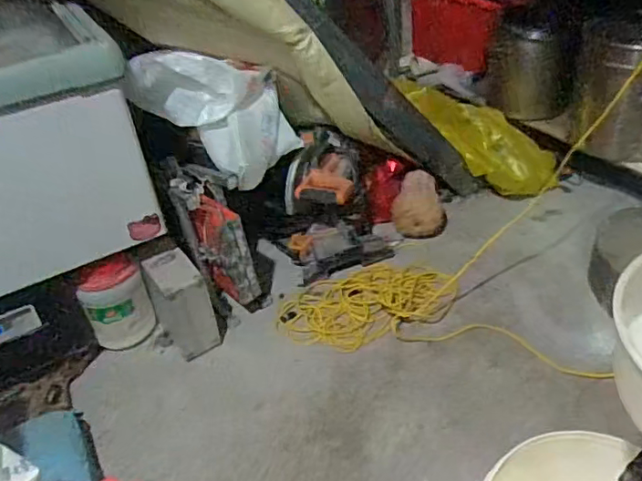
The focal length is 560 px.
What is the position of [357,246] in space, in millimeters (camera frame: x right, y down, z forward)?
(126, 20, 1915)

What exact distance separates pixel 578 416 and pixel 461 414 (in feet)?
0.854

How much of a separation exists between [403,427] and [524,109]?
142.2cm

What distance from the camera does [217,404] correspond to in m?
1.525

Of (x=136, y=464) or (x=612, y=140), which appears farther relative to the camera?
(x=612, y=140)

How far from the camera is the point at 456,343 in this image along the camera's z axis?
159.0 cm

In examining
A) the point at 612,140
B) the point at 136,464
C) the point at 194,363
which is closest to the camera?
the point at 136,464

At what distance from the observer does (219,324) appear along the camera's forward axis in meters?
1.648

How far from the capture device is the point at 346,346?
159.7 centimetres

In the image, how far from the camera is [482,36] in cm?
233.3

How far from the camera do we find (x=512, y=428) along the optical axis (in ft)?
4.256

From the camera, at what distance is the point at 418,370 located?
1526 millimetres

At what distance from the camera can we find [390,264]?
1892 millimetres

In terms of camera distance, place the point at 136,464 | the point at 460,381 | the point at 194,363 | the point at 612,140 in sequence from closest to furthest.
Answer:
the point at 136,464
the point at 460,381
the point at 194,363
the point at 612,140

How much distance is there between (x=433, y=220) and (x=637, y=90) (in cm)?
77.1

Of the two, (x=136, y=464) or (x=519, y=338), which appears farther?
(x=519, y=338)

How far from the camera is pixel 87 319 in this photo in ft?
5.274

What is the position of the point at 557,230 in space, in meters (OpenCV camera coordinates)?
(0.824, -0.033, 1.959)

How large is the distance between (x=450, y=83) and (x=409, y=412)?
5.445 feet

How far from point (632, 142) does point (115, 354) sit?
5.855 feet

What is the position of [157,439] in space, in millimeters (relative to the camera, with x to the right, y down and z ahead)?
(-407, 495, 1406)

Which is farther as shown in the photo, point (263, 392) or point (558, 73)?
point (558, 73)

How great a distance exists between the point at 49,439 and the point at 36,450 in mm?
53
